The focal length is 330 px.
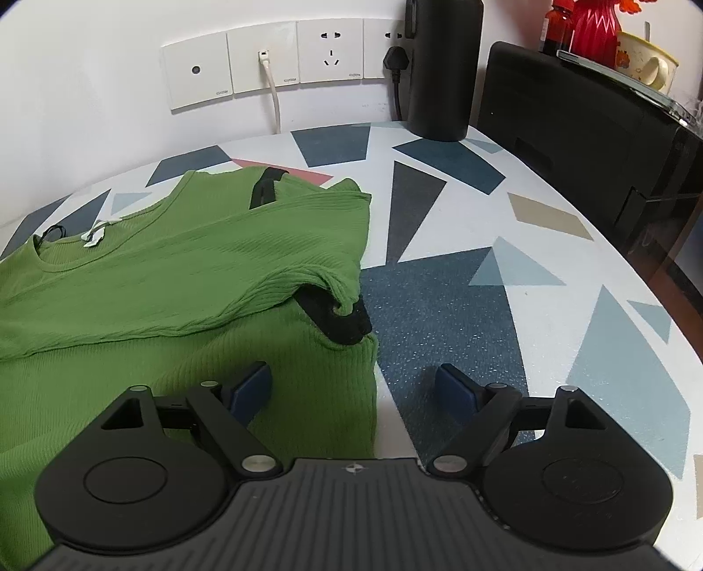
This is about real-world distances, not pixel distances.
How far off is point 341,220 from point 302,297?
0.287 ft

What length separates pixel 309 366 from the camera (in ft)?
0.465

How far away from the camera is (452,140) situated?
366 mm

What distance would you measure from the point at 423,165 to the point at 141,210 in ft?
0.939

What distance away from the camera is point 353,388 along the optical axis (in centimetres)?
13.7

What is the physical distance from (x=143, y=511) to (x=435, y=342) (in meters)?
0.161

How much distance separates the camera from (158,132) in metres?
0.332

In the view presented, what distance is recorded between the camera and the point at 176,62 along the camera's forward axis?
27.4 centimetres

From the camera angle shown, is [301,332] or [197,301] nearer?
[301,332]

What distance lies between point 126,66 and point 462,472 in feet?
1.558

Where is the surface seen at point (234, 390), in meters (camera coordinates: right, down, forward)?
(-0.039, 0.032, 0.100)

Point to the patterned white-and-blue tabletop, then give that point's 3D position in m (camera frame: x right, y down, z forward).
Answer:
(505, 246), at (0.117, -0.037, 0.233)

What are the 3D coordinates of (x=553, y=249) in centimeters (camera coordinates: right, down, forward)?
(16.5, -3.7, 23.3)

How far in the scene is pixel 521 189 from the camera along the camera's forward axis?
0.970ft

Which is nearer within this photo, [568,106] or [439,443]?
[439,443]

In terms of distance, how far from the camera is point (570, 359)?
0.543ft

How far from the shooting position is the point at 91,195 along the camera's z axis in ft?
1.007
